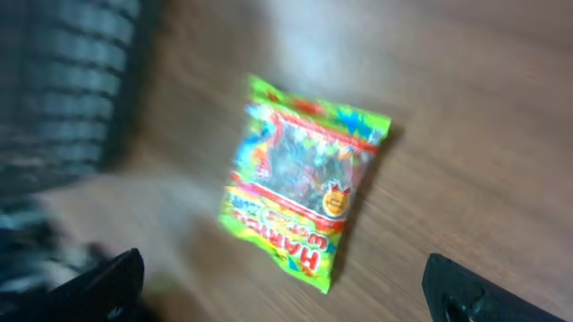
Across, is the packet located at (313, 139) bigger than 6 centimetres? yes
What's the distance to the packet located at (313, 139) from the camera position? 259 millimetres
